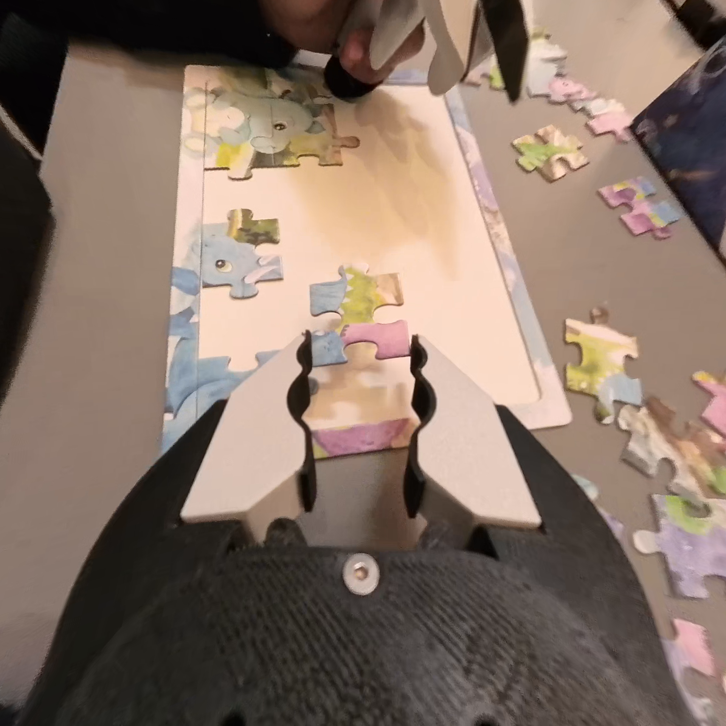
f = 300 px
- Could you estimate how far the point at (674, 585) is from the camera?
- 5.8 inches.
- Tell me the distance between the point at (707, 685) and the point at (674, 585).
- 1.5 inches.
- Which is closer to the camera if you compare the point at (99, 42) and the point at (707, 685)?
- The point at (707, 685).
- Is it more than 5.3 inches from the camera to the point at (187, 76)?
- Yes.
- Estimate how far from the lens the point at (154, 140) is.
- 8.2 inches.
